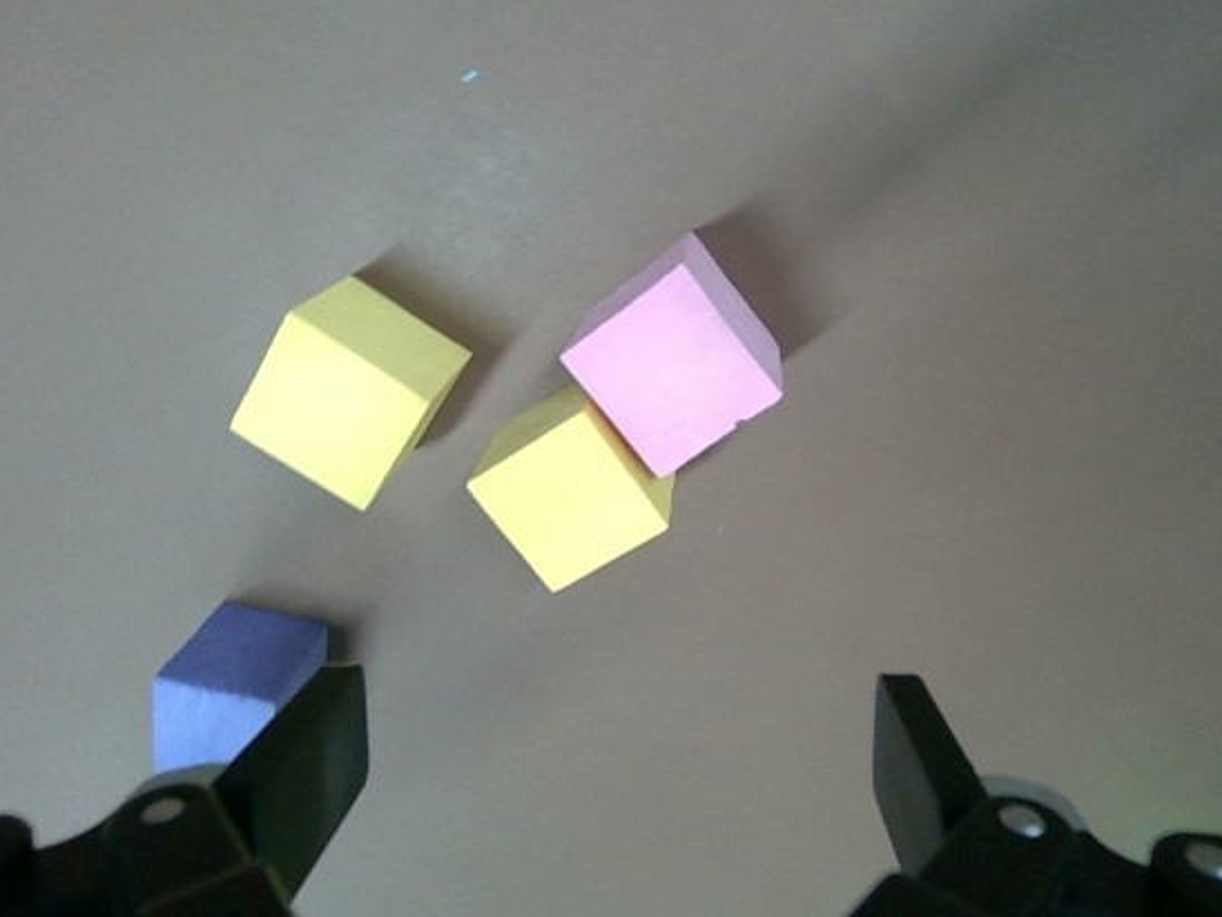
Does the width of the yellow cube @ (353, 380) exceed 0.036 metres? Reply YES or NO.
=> YES
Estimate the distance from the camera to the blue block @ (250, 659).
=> around 0.417 metres
